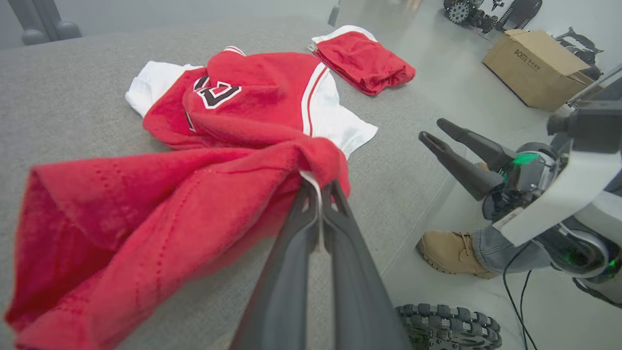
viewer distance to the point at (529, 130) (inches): 57.8
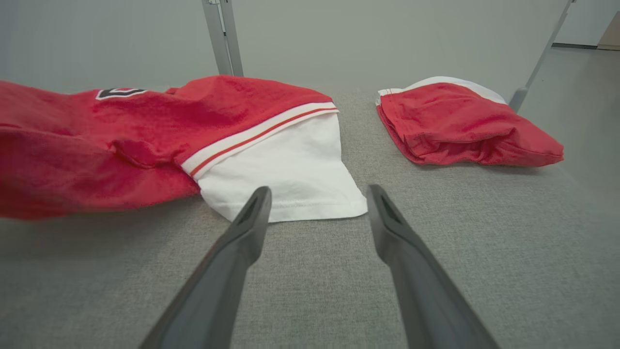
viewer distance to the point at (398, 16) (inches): 26.2
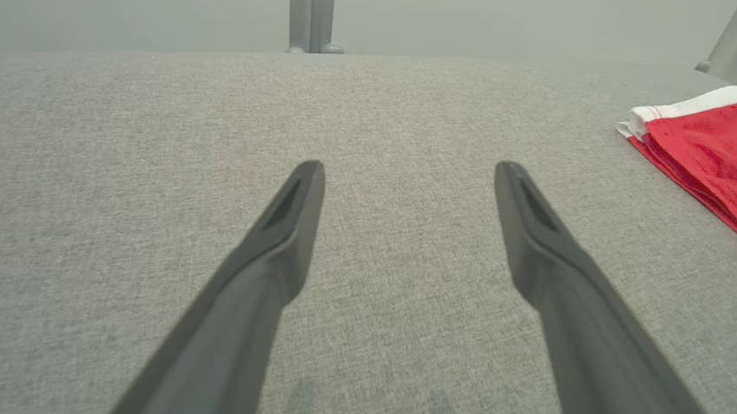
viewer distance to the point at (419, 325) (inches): 6.9
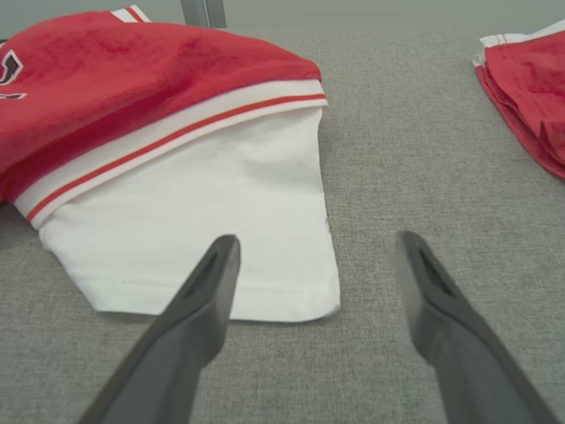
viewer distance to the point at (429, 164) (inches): 8.6
